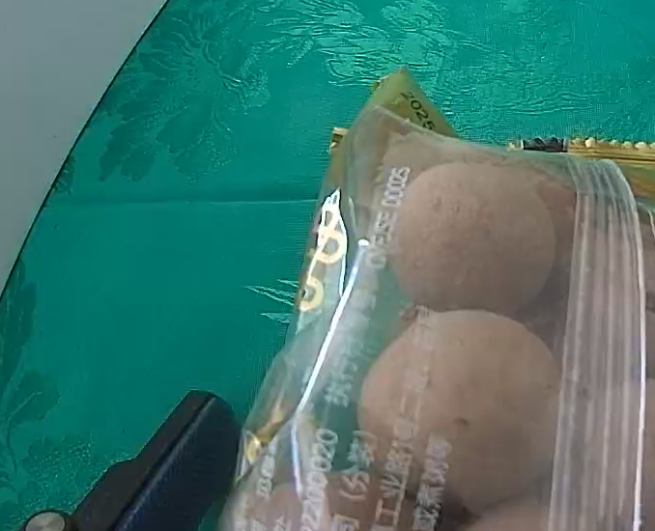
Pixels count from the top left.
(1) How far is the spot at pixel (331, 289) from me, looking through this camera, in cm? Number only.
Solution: 8.7
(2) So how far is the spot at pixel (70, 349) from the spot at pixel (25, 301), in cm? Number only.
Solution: 2.5
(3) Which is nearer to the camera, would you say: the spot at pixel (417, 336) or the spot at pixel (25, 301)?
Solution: spot at pixel (417, 336)
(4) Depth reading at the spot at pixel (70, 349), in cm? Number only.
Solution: 13.9
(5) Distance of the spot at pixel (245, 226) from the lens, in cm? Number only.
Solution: 14.7
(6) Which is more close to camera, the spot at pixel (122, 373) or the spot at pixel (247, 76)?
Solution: spot at pixel (122, 373)
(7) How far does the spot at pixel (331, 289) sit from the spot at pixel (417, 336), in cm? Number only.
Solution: 1.6
